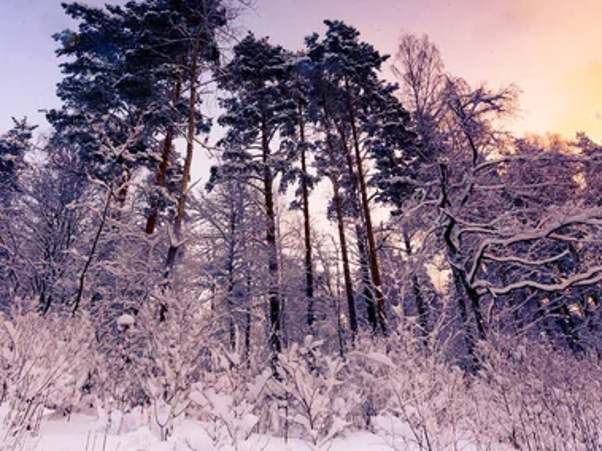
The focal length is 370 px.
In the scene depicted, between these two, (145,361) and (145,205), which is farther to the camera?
(145,205)

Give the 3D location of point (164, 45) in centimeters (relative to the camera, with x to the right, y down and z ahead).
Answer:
(-420, -553, 1044)

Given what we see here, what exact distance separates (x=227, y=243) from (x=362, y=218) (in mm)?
6226

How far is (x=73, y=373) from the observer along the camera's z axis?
4381mm

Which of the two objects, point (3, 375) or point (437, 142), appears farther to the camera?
point (437, 142)

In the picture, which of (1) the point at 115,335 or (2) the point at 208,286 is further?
(2) the point at 208,286

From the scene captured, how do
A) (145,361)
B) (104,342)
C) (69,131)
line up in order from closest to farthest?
1. (145,361)
2. (104,342)
3. (69,131)

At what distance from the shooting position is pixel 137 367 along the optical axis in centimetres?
532

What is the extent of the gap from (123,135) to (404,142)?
11028 mm

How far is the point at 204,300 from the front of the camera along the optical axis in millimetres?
6564

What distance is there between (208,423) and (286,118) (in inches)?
485

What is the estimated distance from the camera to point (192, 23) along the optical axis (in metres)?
10.5

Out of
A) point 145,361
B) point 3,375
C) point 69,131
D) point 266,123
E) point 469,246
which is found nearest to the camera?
point 3,375

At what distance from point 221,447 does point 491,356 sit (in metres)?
4.10

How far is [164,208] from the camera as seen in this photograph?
12409mm

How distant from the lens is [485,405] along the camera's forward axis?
434 centimetres

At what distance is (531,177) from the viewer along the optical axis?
12740 millimetres

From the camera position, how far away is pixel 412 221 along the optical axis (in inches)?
441

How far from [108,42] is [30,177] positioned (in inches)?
225

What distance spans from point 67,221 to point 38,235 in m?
1.08

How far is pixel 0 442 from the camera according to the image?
78.6 inches

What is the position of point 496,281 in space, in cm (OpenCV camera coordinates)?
(888, 247, 1824)

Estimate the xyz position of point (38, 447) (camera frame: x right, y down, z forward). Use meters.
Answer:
(-2.20, 1.83, 3.03)
